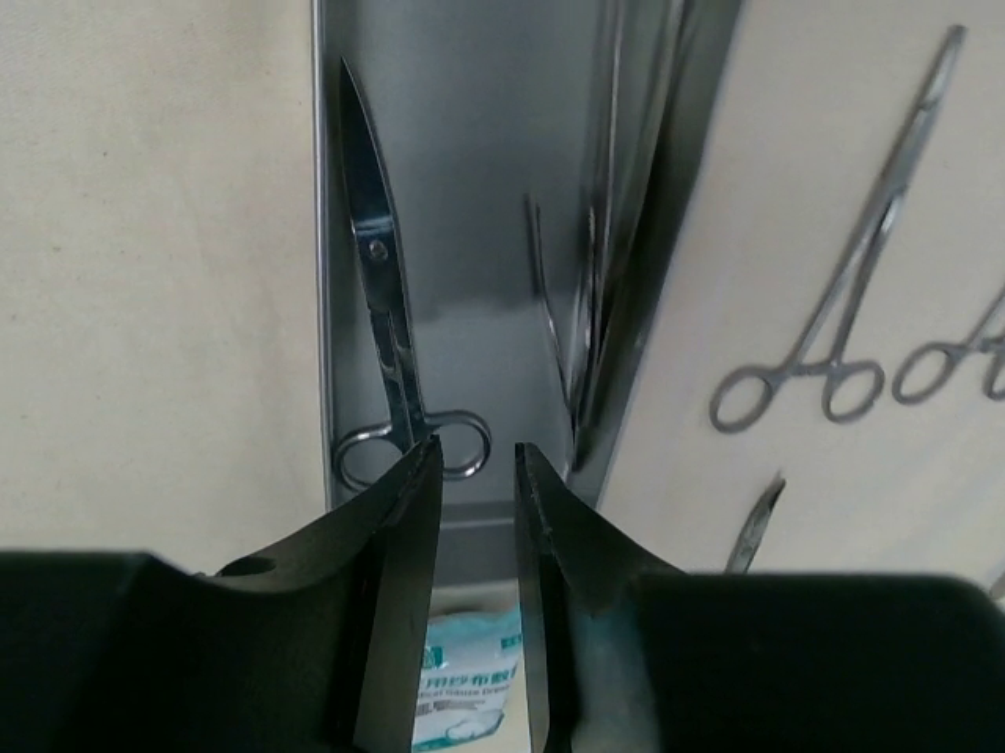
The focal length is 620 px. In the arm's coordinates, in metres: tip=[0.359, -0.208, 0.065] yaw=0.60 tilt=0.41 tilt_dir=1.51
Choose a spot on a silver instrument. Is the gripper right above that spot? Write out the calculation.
Silver instrument: at (371, 207)
Spot straight below the gripper: (440, 355)
Error right in the image ≈ -0.017 m
Error up in the image ≈ 0.048 m
Image right, in the arm's axes = (cos(yaw), sin(yaw)) = (cos(0.60), sin(0.60)) = (0.825, 0.565)
Image up, in the arm's axes = (-sin(yaw), cos(yaw)) = (-0.565, 0.825)
Move = error right × image right + error up × image up = -0.017 × (0.825, 0.565) + 0.048 × (-0.565, 0.825) = (-0.041, 0.030) m
New position = tip + move = (0.359, -0.208) + (-0.041, 0.030) = (0.318, -0.178) m
Distance to move = √((-0.041)² + 0.030²) = 0.051 m
Lined up (within 0.02 m)? 0.051 ≥ 0.02, so no
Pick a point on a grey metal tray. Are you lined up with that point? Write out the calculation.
Grey metal tray: at (479, 87)
Spot straight below the gripper: (440, 355)
Error right in the image ≈ 0.012 m
Error up in the image ≈ 0.076 m
Image right, in the arm's axes = (cos(yaw), sin(yaw)) = (cos(0.60), sin(0.60)) = (0.825, 0.565)
Image up, in the arm's axes = (-sin(yaw), cos(yaw)) = (-0.565, 0.825)
Move = error right × image right + error up × image up = 0.012 × (0.825, 0.565) + 0.076 × (-0.565, 0.825) = (-0.033, 0.069) m
New position = tip + move = (0.359, -0.208) + (-0.033, 0.069) = (0.326, -0.139) m
Distance to move = √((-0.033)² + 0.069²) = 0.076 m
Lined up (within 0.02 m)? 0.076 ≥ 0.02, so no
